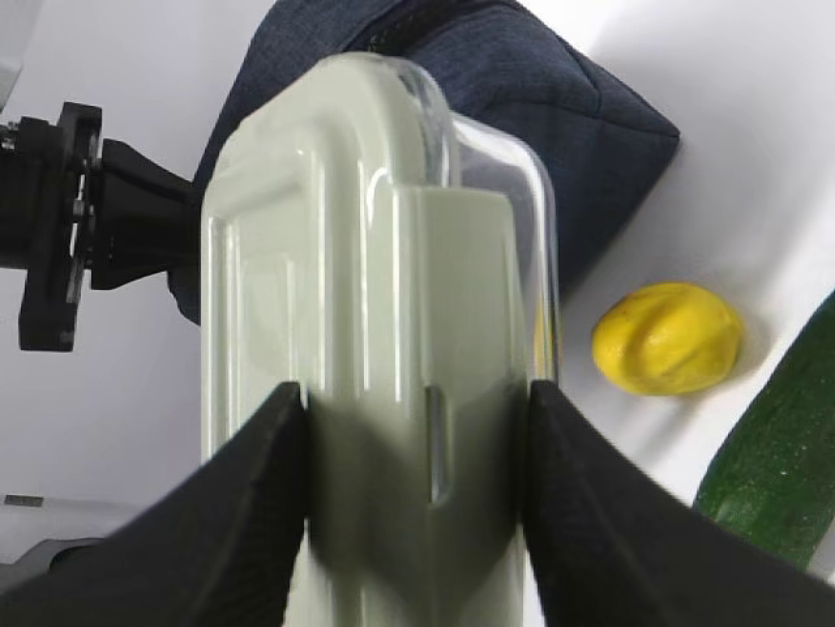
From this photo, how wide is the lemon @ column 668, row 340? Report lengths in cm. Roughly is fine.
Just about 7 centimetres.
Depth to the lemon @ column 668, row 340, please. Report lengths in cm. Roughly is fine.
That's 30 centimetres.
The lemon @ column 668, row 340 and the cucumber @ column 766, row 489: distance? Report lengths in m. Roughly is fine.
I get 0.08 metres.
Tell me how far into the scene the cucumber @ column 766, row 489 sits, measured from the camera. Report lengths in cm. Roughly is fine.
Approximately 24 centimetres.
